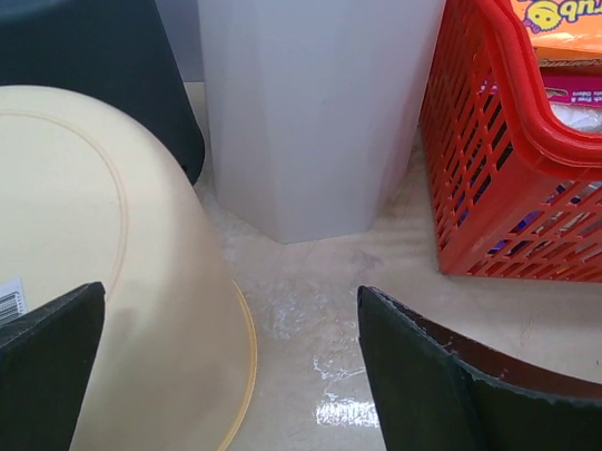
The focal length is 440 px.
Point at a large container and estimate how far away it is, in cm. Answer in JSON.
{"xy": [318, 41], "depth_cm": 25.3}
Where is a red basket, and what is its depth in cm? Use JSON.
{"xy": [516, 176], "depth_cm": 24.6}
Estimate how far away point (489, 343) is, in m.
0.39
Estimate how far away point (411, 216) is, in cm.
44.8
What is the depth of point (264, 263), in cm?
43.3
